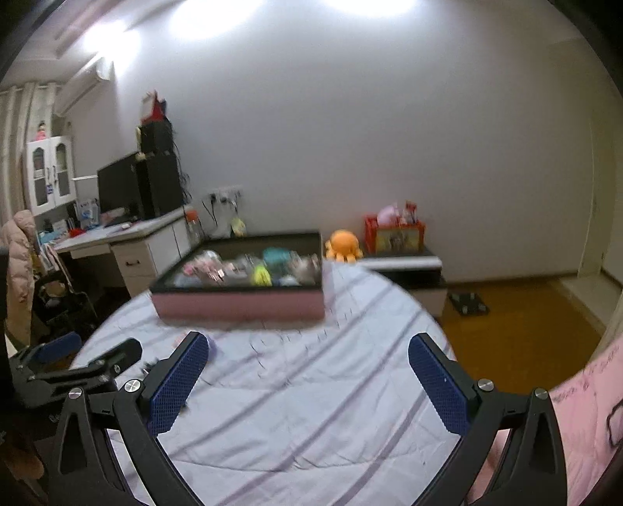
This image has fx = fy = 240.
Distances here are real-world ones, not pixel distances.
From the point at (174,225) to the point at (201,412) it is 129.9 cm.
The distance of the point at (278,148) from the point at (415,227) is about 90.1 cm.
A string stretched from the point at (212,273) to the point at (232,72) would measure 143.0 cm.
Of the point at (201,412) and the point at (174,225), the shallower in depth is the point at (201,412).
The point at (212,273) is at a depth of 38.1 cm.
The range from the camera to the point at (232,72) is 106.8 cm.
